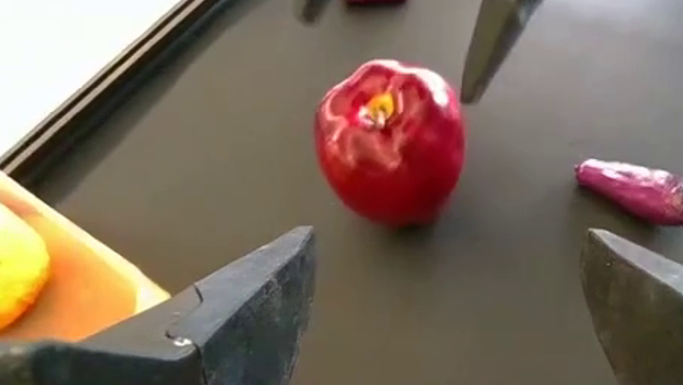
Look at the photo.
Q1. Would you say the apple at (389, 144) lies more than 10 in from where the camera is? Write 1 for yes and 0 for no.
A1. 0

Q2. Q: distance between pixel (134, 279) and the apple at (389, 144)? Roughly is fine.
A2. 5 in

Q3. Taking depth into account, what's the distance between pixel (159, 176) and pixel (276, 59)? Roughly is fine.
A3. 4 in

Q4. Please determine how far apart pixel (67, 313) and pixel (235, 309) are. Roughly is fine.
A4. 10 in

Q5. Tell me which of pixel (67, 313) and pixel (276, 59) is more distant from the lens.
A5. pixel (276, 59)

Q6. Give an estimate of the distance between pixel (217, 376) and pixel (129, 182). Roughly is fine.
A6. 11 in

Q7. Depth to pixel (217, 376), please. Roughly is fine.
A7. 3 in

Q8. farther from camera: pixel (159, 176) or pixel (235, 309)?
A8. pixel (159, 176)

